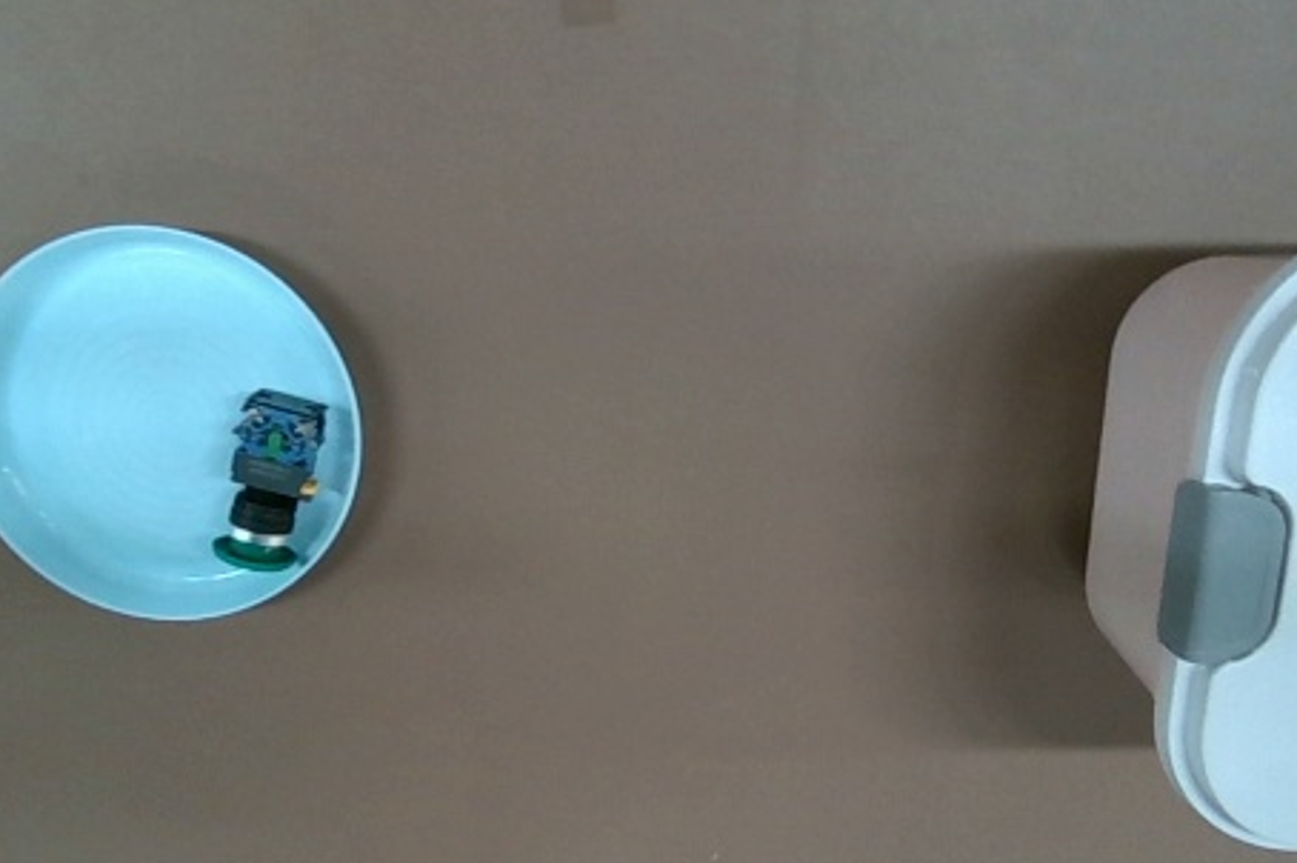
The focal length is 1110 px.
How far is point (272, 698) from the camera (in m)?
0.556
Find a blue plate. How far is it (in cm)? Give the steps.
Position in the image: (78, 444)
Edge pixels: (155, 227), (155, 618)
Size in the image = 618 - 227 = 391 px
Physical size ≈ 18.3 cm
Depth = focal length * physical size / size in the image = 1110 * 18.3 / 391 = 52.0 cm
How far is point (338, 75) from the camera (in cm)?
47.4
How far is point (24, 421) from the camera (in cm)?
51.0
